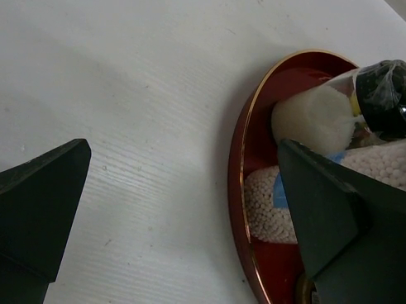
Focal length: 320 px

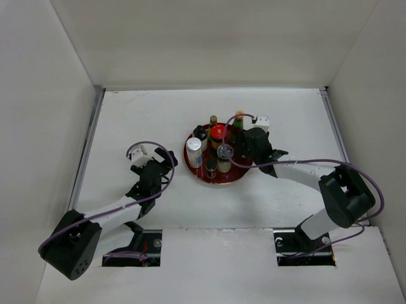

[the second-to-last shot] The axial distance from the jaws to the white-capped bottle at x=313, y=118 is 7.7 centimeters.
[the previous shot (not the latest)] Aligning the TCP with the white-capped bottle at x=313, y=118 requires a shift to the right.
